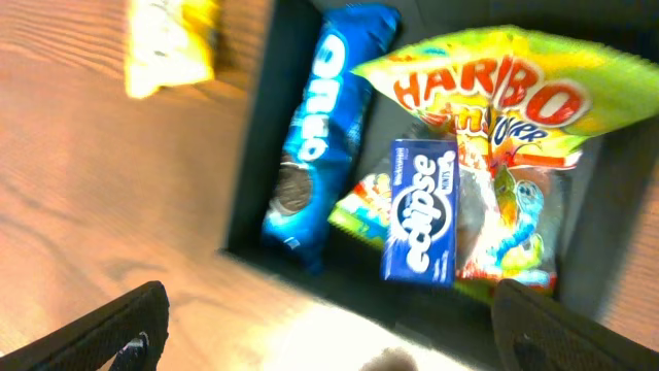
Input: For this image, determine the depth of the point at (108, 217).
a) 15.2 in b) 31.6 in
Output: a)
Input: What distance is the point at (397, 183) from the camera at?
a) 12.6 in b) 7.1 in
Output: b)
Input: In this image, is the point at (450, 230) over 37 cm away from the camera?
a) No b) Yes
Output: a)
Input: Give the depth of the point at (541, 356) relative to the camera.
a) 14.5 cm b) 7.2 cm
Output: b)
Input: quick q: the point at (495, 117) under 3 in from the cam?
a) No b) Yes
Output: a)
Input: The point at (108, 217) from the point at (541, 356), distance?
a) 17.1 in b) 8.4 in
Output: a)
